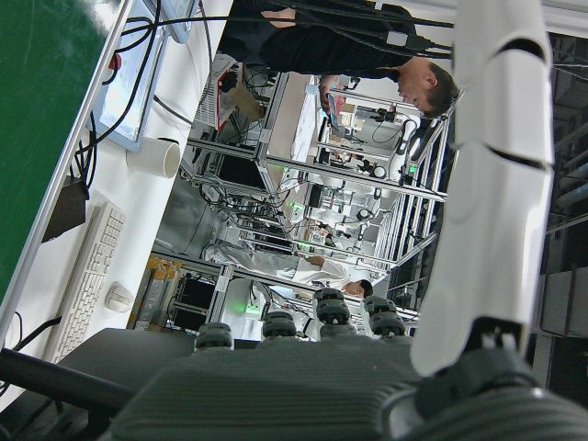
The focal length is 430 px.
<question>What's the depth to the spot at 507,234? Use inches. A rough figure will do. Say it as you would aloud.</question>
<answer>Four inches.</answer>
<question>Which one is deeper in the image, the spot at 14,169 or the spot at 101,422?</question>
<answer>The spot at 101,422.</answer>
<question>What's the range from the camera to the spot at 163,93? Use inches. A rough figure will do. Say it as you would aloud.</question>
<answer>Forty-one inches.</answer>
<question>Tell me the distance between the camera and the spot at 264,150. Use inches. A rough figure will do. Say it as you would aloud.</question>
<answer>Ninety-two inches.</answer>
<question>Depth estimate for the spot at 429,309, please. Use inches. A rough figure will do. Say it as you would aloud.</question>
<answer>Four inches.</answer>
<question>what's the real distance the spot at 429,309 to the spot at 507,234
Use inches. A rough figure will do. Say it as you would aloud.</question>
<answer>One inch.</answer>
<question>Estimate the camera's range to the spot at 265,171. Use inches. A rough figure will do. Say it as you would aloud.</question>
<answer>Ninety-eight inches.</answer>
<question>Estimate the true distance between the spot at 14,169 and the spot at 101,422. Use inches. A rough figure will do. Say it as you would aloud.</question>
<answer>Fifteen inches.</answer>
